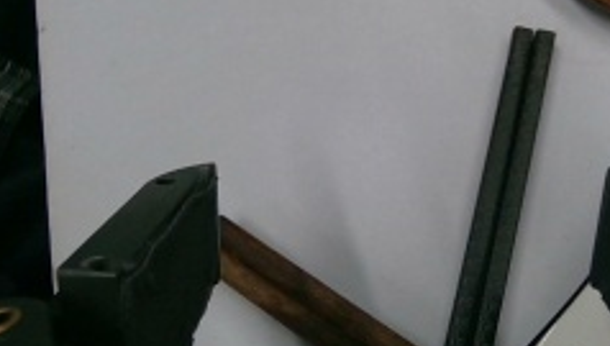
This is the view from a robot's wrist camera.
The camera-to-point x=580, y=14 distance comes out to 164 millimetres.
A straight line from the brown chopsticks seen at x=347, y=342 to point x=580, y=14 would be 122 millimetres long.
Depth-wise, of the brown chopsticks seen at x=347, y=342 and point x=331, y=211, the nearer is the brown chopsticks seen at x=347, y=342.
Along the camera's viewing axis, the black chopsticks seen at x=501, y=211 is 136 millimetres out.
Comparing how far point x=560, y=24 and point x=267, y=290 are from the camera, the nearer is point x=267, y=290.
